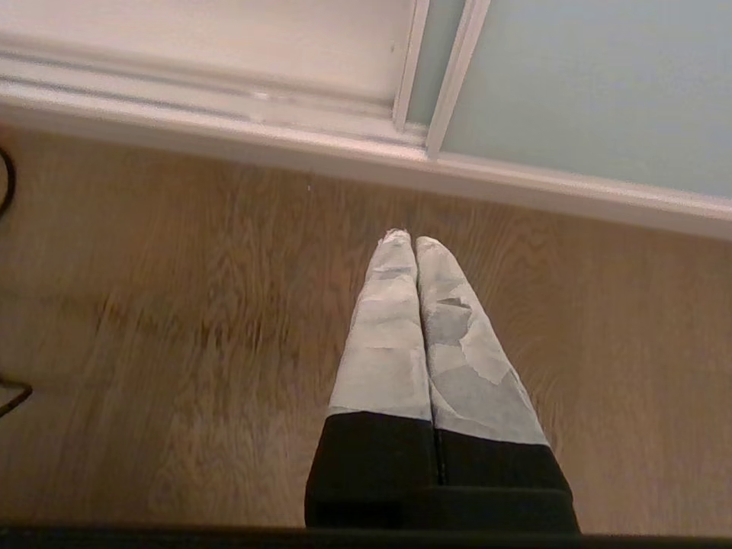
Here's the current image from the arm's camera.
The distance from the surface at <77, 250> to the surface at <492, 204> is 609 millimetres.
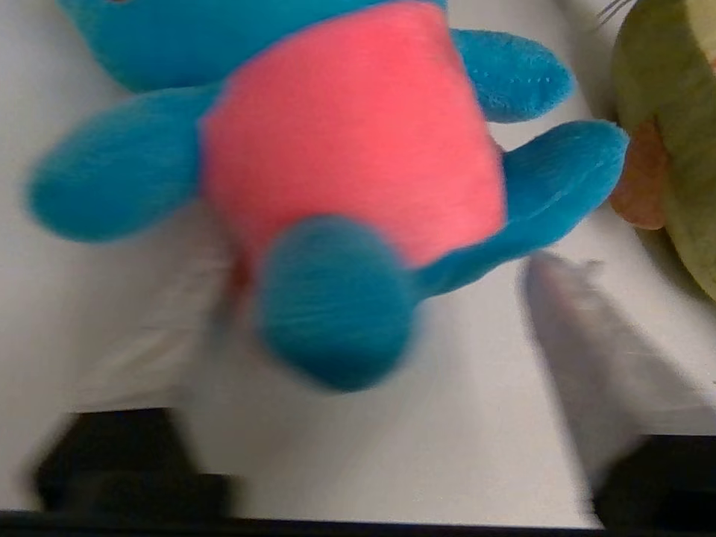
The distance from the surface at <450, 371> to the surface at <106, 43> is 162 millimetres.
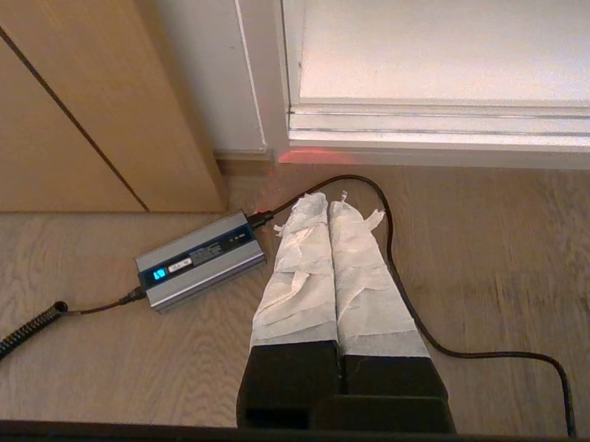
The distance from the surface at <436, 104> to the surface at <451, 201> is 193 millimetres.
